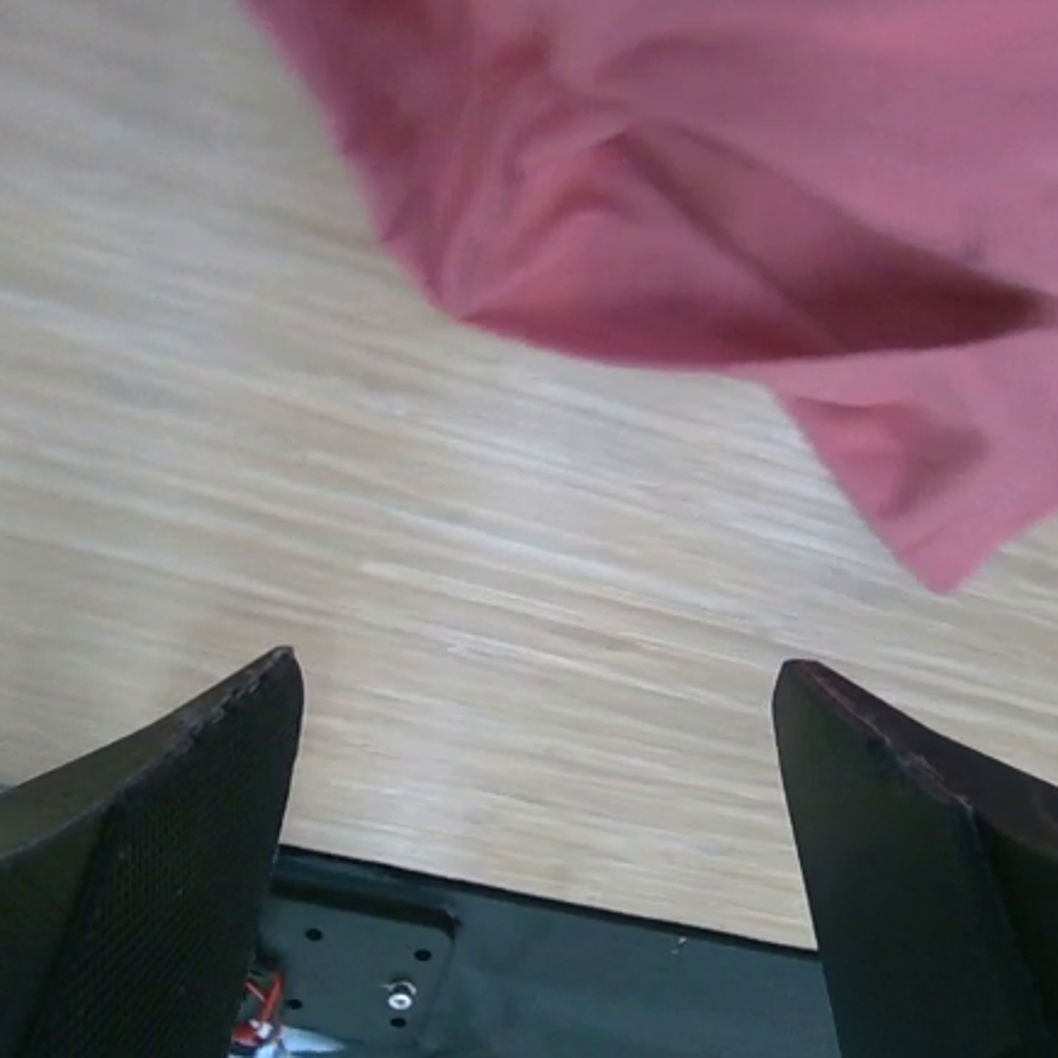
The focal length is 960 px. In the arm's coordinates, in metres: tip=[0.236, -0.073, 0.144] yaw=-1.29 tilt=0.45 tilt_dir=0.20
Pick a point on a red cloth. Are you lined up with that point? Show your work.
Red cloth: at (1010, 217)
Spot straight below the gripper: (531, 430)
Offset right in the image ~ 0.115 m
Offset up in the image ~ 0.059 m
Image right, in the arm's axes = (cos(yaw), sin(yaw)) = (cos(-1.29), sin(-1.29)) = (0.277, -0.961)
Image up, in the arm's axes = (-sin(yaw), cos(yaw)) = (0.961, 0.277)
Move = offset right * image right + offset up * image up = 0.115 * (0.277, -0.961) + 0.059 * (0.961, 0.277) = (0.089, -0.094) m
Goal = tip + move = (0.236, -0.073) + (0.089, -0.094) = (0.325, -0.167) m
Length of the move = sqrt(0.089**2 + (-0.094)**2) = 0.129 m
Lined up (within 0.02 m)? 0.129 >= 0.02, so no
